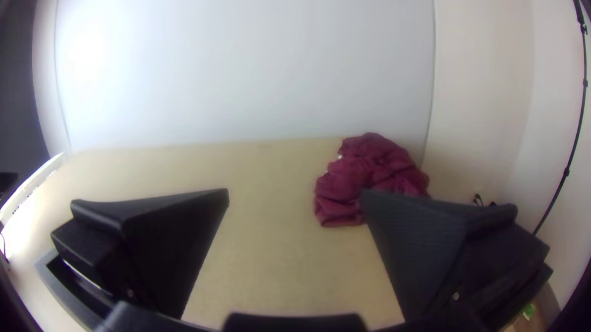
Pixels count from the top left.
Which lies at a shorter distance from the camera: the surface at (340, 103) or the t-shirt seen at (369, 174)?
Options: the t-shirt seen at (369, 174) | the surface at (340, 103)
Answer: the t-shirt seen at (369, 174)
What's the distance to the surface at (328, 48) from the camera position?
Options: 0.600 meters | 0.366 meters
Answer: 0.600 meters
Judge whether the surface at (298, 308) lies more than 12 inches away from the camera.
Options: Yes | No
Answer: No
